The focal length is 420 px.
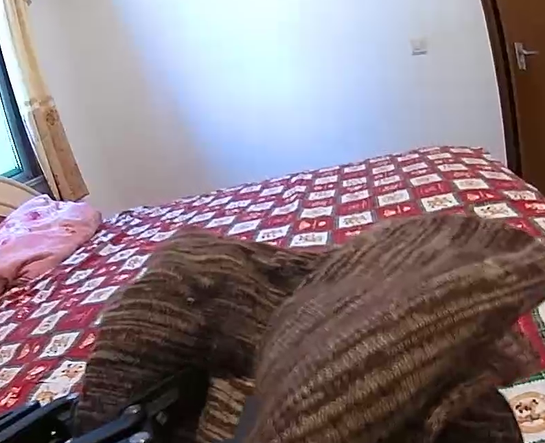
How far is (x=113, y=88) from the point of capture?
8.163 feet

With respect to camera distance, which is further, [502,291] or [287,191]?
[287,191]

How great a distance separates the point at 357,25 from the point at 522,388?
2301mm

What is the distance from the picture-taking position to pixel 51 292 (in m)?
1.060

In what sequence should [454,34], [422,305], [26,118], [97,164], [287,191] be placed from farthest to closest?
[97,164], [454,34], [26,118], [287,191], [422,305]

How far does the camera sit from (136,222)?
1582mm

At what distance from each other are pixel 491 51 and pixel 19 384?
263.3 centimetres

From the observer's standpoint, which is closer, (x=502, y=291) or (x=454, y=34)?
(x=502, y=291)

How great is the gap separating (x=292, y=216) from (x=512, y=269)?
3.275 ft

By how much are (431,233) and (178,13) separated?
263.6cm

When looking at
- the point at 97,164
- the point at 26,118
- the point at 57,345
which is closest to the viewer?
the point at 57,345

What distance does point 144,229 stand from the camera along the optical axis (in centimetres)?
145.5

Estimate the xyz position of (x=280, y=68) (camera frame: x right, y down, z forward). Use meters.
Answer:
(0.036, -0.903, 2.357)

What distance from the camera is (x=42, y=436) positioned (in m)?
0.144

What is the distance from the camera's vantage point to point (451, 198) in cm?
88.2

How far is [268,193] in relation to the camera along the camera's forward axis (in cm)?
144.9

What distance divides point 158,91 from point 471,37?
74.02 inches

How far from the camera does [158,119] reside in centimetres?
252.9

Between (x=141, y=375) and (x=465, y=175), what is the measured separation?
3.390 feet

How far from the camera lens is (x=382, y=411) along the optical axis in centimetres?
6.3

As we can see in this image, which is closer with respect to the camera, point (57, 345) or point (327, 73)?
point (57, 345)

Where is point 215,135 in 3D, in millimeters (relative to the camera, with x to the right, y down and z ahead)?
(-344, -529, 2521)

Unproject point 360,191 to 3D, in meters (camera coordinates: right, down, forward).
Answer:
(0.242, -0.088, 1.153)
